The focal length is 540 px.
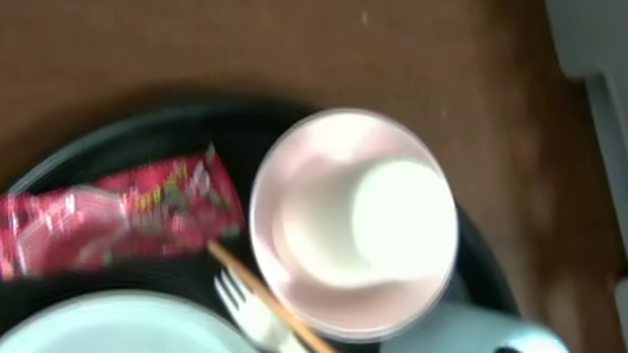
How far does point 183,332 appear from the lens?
11.41 inches

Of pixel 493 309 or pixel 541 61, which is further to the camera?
pixel 541 61

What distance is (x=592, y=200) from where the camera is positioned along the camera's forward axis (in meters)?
0.424

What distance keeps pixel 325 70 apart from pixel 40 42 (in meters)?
0.180

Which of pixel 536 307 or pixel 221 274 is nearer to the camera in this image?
pixel 221 274

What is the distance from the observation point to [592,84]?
431mm

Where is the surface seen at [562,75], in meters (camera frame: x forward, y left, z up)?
(0.436, -0.187, 0.077)

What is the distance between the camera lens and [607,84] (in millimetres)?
404

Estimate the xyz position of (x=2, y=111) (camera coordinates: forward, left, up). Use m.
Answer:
(0.282, 0.176, 0.037)

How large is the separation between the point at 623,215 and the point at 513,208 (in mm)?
84

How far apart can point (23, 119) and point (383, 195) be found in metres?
0.203

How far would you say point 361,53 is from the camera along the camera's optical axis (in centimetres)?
37.5

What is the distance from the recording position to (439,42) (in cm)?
40.1

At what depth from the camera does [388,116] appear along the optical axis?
37.4cm

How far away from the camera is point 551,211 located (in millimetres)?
408

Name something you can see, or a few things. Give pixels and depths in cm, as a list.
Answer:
- small white cup [398, 213]: 25.7 cm
- red snack wrapper [117, 213]: 27.8 cm

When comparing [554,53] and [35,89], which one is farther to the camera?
[554,53]

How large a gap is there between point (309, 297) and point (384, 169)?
0.271ft
